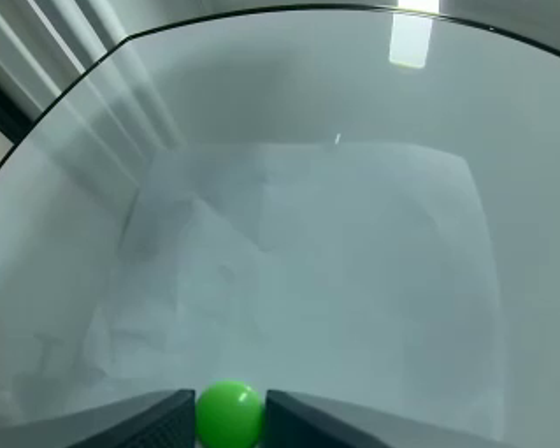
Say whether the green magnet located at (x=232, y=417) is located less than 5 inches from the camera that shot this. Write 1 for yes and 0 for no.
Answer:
1
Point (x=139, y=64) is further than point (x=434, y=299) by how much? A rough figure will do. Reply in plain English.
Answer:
Along the optical axis, point (x=139, y=64) lies beyond point (x=434, y=299) by 9 inches.
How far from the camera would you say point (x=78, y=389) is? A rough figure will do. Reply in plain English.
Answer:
The depth at point (x=78, y=389) is 4 inches.
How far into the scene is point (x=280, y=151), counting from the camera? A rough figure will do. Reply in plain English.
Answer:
Along the camera's viewing axis, point (x=280, y=151) is 7 inches out.
